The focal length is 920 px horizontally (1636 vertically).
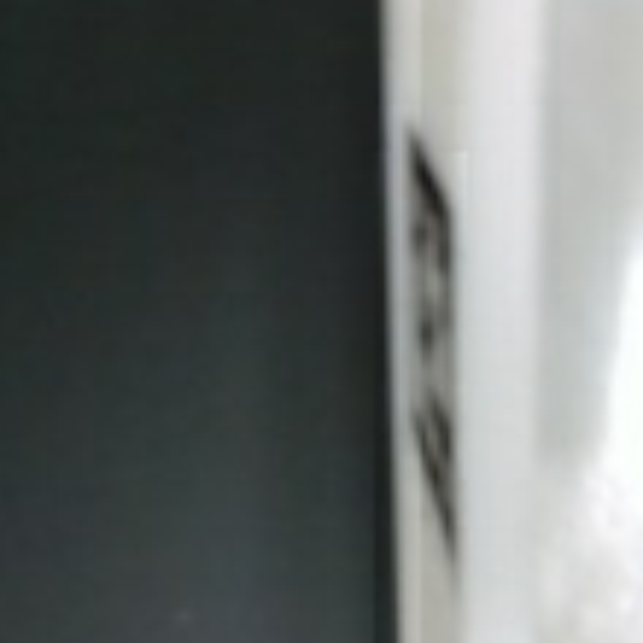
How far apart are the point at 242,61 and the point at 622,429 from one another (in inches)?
1.87

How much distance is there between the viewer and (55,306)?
10.6 centimetres

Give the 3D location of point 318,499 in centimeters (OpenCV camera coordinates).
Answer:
(0.0, 1.3, 11.6)

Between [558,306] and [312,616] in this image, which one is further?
[312,616]

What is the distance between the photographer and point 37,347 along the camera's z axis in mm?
107

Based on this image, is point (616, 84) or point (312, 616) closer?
point (616, 84)

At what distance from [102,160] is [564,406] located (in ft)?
0.175

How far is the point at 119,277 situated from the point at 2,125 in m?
0.016

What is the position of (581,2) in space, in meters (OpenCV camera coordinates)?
(0.026, -0.018, 0.091)

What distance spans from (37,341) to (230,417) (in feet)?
0.077

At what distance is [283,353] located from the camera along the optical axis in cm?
11.2

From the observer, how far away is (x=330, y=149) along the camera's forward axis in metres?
0.107

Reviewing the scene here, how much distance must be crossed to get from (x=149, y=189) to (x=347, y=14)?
0.025 metres

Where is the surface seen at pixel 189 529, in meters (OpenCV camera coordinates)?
(-0.016, 0.014, 0.114)

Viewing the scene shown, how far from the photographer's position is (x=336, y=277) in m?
0.111

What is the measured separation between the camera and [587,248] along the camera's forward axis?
0.316 ft

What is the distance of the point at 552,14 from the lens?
91 mm

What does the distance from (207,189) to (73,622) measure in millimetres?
35

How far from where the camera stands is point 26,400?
108 mm

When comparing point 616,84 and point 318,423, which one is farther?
point 318,423

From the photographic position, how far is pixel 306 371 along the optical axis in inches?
4.43
